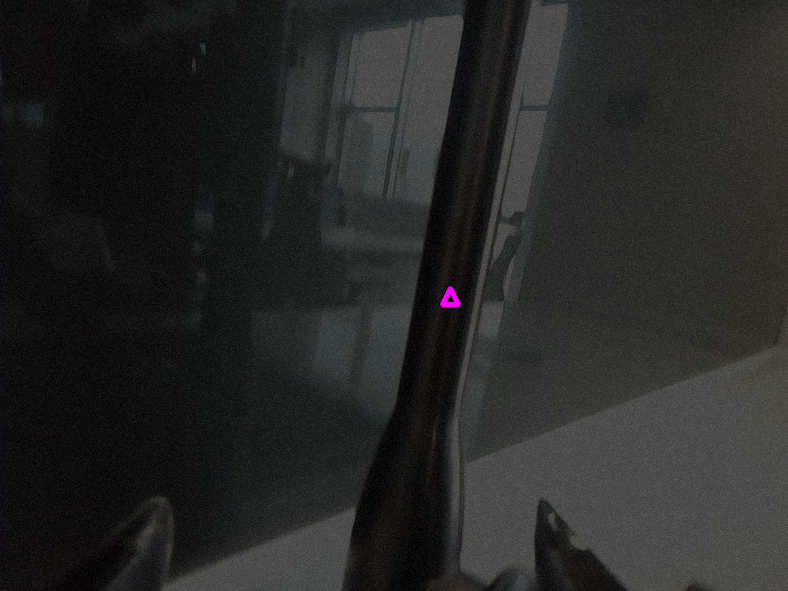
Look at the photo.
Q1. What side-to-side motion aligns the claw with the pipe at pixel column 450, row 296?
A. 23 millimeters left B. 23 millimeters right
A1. B

